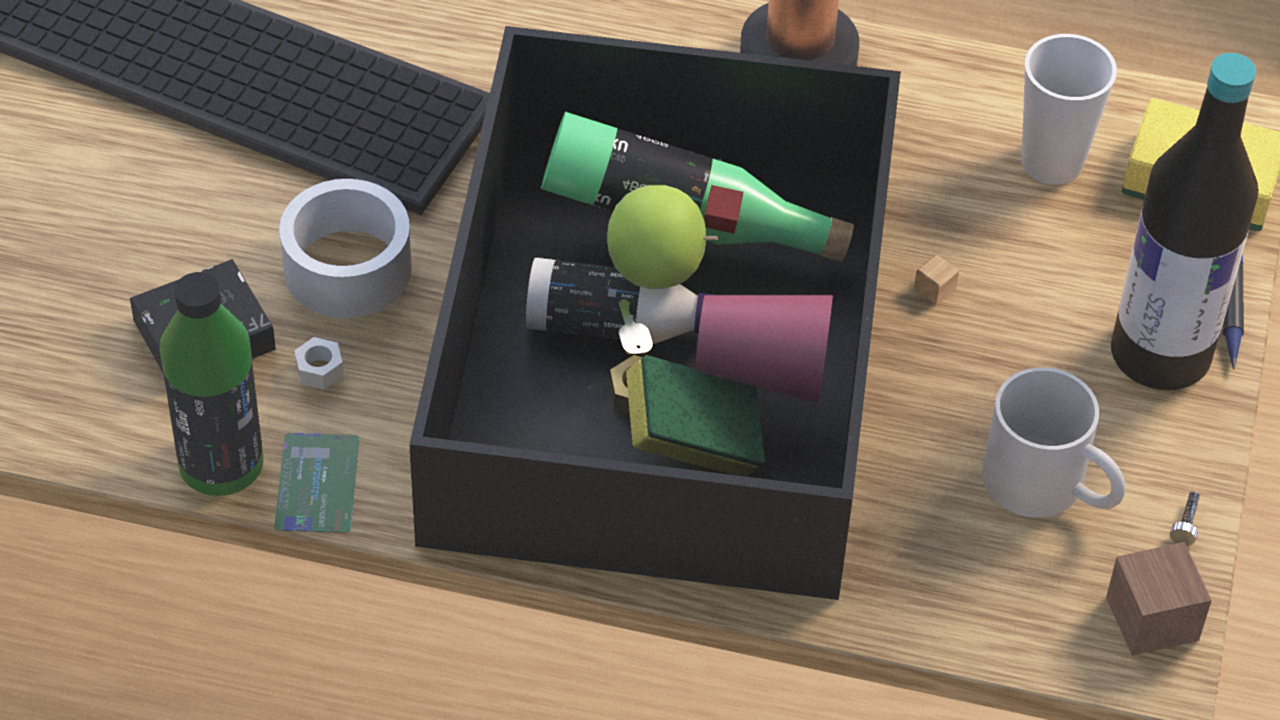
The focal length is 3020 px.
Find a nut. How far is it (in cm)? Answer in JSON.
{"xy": [319, 353], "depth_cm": 222.3}
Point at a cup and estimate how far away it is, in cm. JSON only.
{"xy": [1063, 104], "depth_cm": 227.1}
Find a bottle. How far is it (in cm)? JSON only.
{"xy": [641, 161], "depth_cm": 222.5}
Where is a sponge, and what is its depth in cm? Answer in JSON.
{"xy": [694, 417], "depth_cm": 213.1}
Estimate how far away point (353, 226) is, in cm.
230.3
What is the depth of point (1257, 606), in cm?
304.0
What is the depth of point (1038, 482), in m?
2.123
